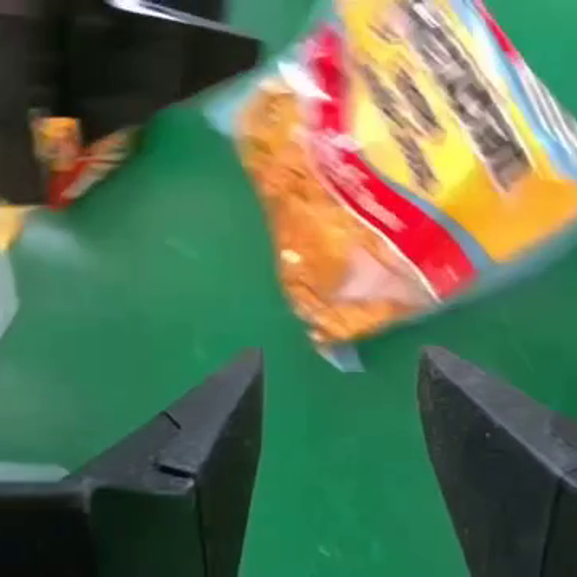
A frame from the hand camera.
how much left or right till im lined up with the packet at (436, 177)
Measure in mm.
32 millimetres right

